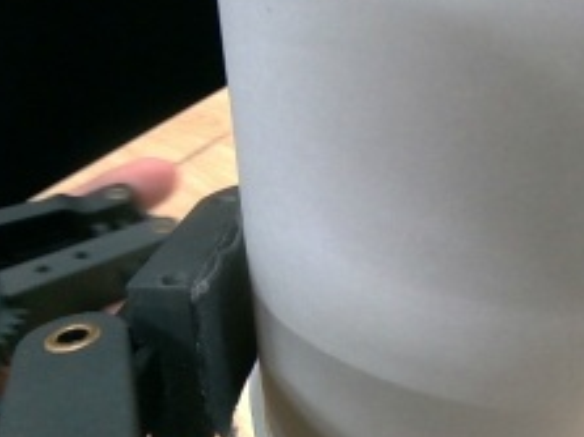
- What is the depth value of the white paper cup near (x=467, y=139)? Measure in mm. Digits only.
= 49
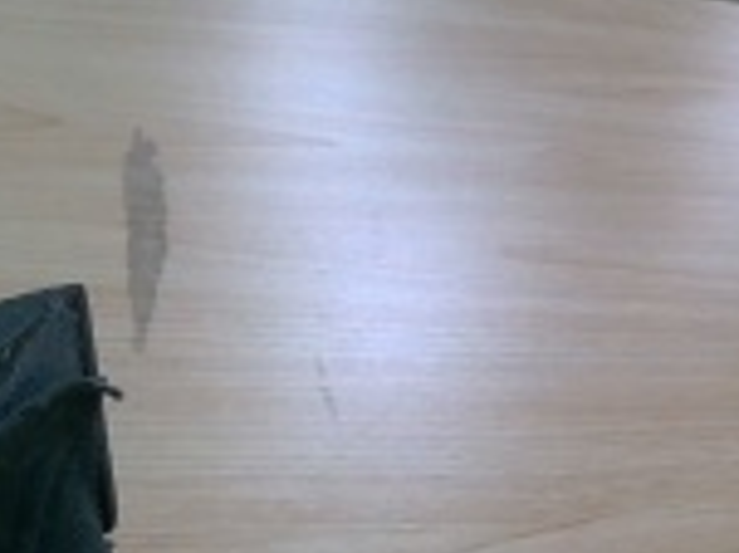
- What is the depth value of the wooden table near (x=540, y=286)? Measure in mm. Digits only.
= 261
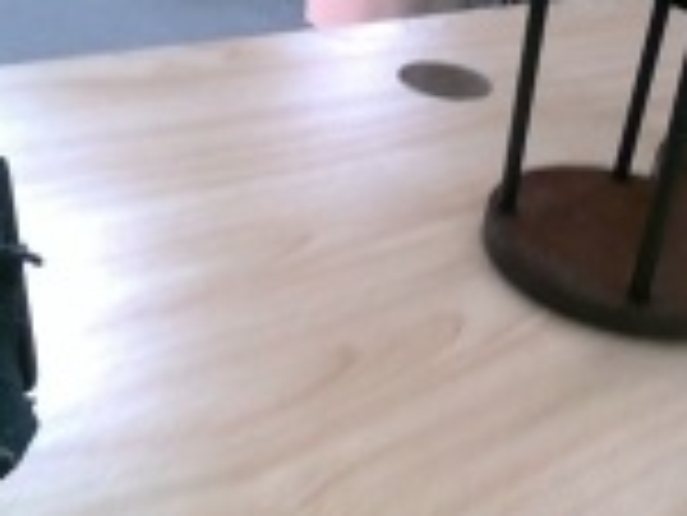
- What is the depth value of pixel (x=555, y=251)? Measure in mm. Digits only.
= 349
